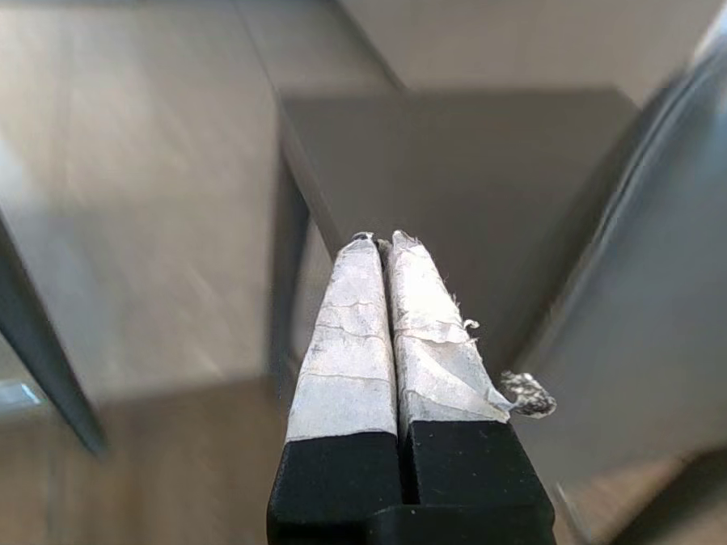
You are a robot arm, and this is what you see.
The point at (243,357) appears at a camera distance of 0.965 meters.
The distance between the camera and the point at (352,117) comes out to 0.506 meters.
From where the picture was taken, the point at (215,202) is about 1.243 meters away.
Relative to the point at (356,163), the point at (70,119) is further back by 0.913 meters.
